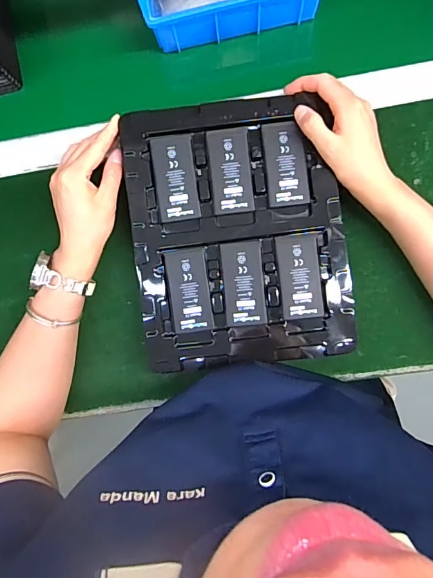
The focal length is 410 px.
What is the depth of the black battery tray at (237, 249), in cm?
43.3
